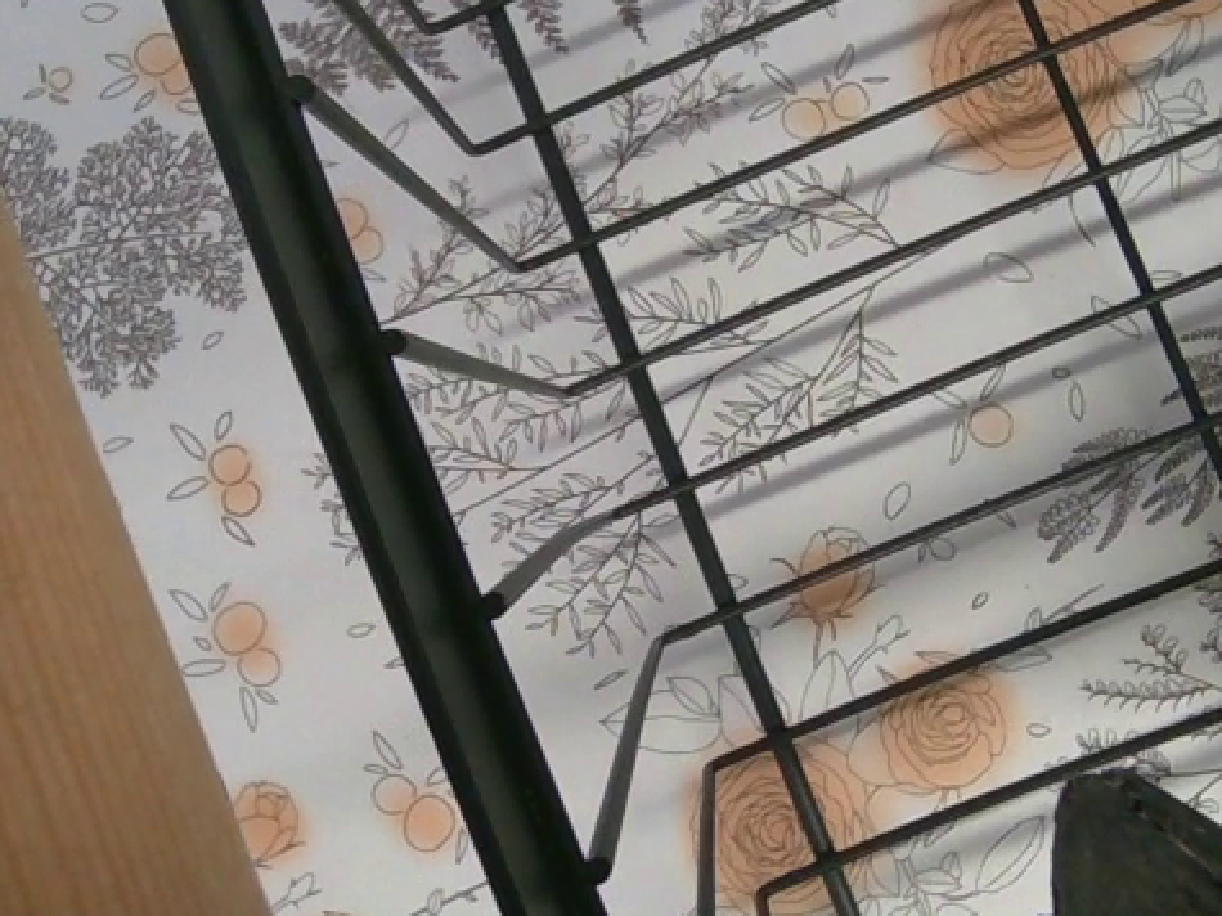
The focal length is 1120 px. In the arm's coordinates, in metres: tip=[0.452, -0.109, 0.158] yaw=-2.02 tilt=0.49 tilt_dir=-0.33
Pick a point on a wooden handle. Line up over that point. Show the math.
Wooden handle: pixel (29, 886)
Going straight down, the gripper lands at: (688, 620)
Offset right in the picture: about -0.029 m
Offset up in the picture: about 0.009 m (measured parallel to the ground, though from here the point appears below the landing spot)
Picture right, in the arm's axes = (cos(yaw), sin(yaw)) = (cos(-2.02), sin(-2.02)) = (-0.434, -0.901)
Picture up, in the arm's axes = (-sin(yaw), cos(yaw)) = (0.901, -0.434)
Move = offset right * picture right + offset up * picture up = -0.029 * (-0.434, -0.901) + 0.009 * (0.901, -0.434) = (0.021, 0.022) m
Goal = tip + move = (0.452, -0.109) + (0.021, 0.022) = (0.473, -0.087) m
Length of the move = sqrt(0.021^2 + 0.022^2) = 0.030 m
Lined up already (within 0.02 m)? 0.030 >= 0.02, so no
